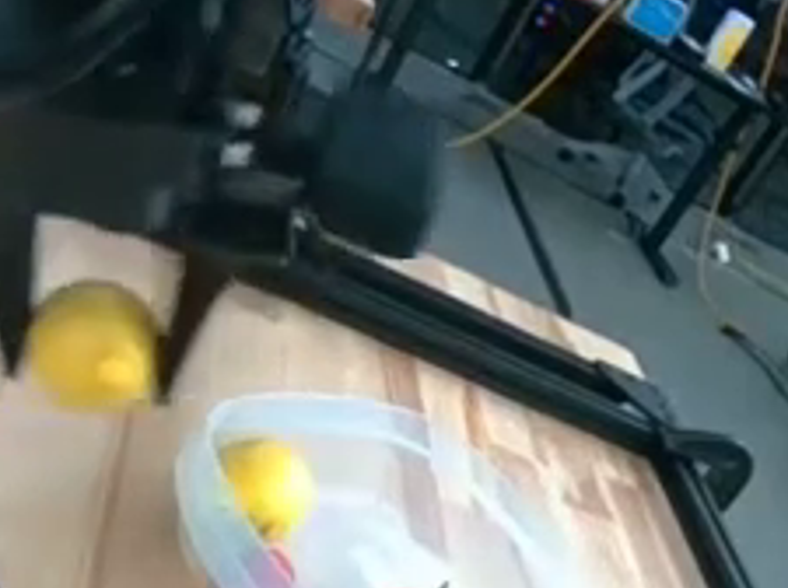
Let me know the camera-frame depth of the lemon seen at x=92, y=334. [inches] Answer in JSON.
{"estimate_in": 13.6}
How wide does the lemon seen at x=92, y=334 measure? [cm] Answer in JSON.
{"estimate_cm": 3.9}
